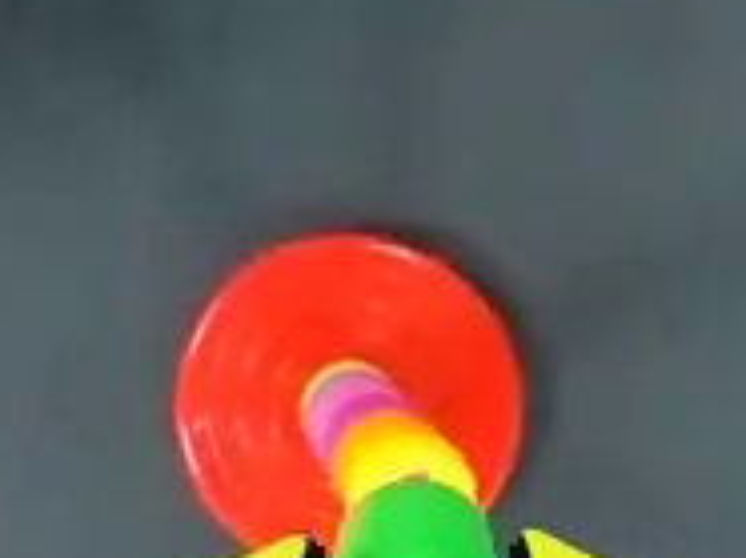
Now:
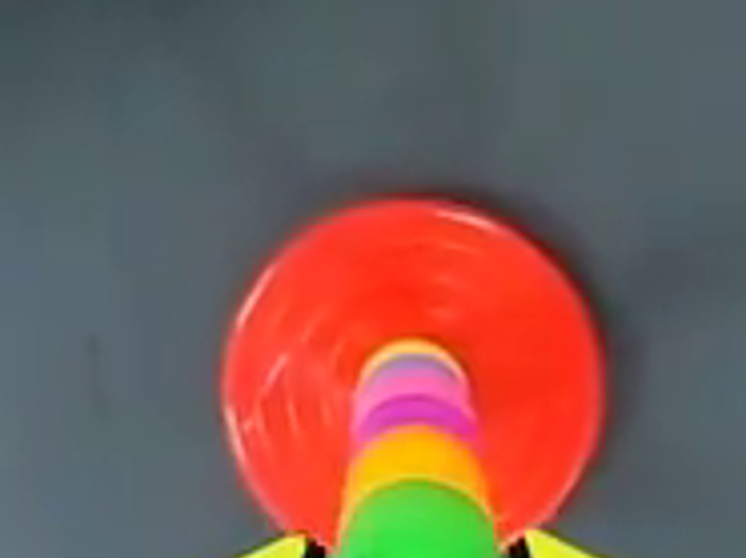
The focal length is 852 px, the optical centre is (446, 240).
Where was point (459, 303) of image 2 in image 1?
[392, 330]
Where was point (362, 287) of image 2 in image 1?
[303, 314]
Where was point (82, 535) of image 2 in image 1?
[37, 551]
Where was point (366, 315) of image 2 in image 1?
[307, 340]
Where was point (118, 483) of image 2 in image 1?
[73, 496]
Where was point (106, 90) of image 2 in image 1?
[69, 125]
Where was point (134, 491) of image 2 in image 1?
[88, 503]
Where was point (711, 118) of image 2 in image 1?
[623, 166]
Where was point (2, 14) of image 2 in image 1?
out of view
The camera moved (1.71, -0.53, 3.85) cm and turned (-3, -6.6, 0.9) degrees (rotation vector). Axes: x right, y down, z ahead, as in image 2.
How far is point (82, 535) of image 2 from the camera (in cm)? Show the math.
Same point in image 1: (37, 551)
Lens distortion: too large to triangulate
Depth ≈ 38.0 cm
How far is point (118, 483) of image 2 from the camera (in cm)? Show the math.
Same point in image 1: (73, 496)
Lens distortion: too large to triangulate
Depth ≈ 38.2 cm
